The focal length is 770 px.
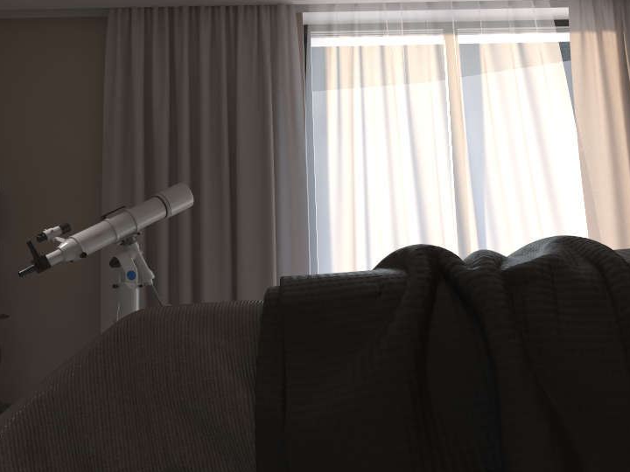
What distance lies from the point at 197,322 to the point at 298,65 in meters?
3.54

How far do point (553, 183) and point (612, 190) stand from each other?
311mm

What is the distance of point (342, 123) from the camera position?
4.04m

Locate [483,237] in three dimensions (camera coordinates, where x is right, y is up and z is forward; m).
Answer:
(0.88, -0.01, 4.00)

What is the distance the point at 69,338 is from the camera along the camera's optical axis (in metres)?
3.94

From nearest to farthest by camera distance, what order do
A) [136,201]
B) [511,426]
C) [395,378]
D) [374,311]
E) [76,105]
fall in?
[511,426]
[395,378]
[374,311]
[136,201]
[76,105]

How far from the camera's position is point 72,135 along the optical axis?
163 inches

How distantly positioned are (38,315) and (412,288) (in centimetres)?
365

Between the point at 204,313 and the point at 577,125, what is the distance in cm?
371

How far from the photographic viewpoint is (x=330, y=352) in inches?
25.4

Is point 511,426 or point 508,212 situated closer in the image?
point 511,426

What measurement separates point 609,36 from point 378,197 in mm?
1538

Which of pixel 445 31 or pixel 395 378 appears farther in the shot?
pixel 445 31

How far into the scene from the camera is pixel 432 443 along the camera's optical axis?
0.59m

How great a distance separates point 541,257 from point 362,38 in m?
3.64

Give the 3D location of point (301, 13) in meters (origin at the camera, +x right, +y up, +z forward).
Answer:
(-0.07, 1.22, 4.26)

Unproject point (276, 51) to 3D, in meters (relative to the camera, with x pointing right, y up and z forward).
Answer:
(-0.20, 0.99, 4.17)

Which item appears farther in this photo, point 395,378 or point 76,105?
point 76,105

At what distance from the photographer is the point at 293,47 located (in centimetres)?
415

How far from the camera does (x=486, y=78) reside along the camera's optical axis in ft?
13.5

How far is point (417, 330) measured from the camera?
2.06 feet

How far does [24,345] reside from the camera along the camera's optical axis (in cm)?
394

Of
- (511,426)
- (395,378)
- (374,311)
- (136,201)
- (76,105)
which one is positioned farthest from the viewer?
(76,105)
